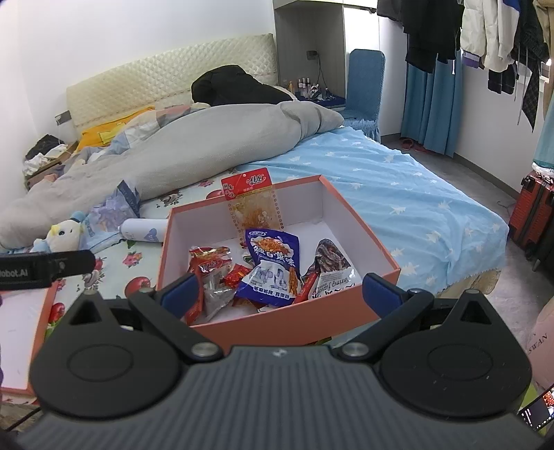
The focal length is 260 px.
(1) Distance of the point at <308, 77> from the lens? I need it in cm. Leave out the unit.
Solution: 209
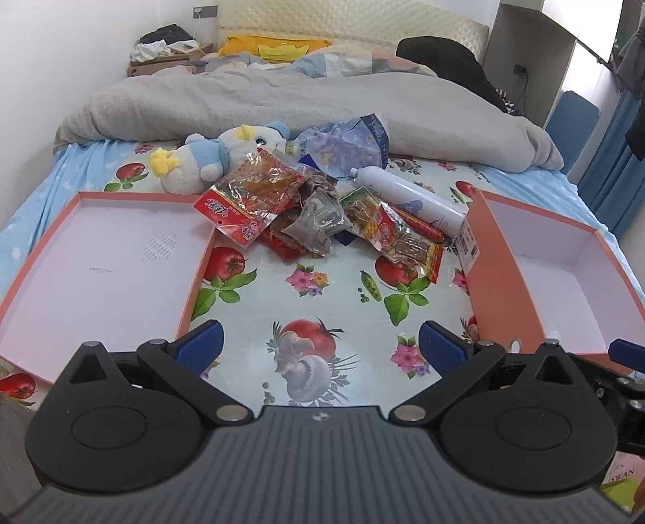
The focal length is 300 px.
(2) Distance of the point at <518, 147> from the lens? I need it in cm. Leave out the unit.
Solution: 76
